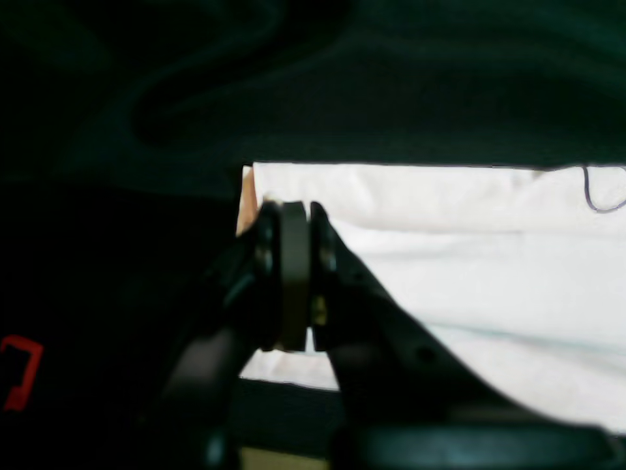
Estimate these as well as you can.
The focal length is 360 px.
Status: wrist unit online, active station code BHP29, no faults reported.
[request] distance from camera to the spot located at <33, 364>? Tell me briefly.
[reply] 259 millimetres.
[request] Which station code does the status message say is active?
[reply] The active station code is BHP29.
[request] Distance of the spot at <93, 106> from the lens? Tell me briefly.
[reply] That's 242 millimetres.
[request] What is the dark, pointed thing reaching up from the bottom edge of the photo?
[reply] It appears to be the robot's own gripper.
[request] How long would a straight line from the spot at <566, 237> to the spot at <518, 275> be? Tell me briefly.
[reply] Straight line: 37 millimetres.
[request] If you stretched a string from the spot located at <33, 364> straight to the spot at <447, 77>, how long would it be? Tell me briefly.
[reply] About 364 millimetres apart.
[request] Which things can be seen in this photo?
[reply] There is a dark gripper, a folded white cloth, a dark green cloth behind it, a thin dark curved strand and a red angular shape at the left edge.
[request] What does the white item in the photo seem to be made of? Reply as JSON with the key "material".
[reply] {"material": "fabric"}
